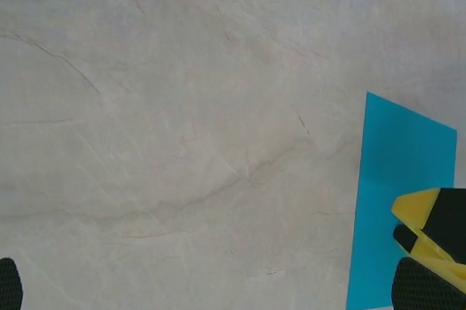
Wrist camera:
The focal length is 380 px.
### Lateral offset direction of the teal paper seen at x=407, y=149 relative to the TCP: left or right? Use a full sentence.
The side of the gripper that the teal paper seen at x=407, y=149 is on is the right.

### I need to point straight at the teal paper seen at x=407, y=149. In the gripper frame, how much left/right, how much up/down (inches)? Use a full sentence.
To line the gripper up with the teal paper seen at x=407, y=149 in its own frame, it should move 8.2 inches right and 4.4 inches down.

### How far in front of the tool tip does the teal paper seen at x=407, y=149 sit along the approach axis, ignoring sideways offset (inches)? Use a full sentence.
Measured along the approach axis, the fingertips are short of the teal paper seen at x=407, y=149 by 10.7 inches.

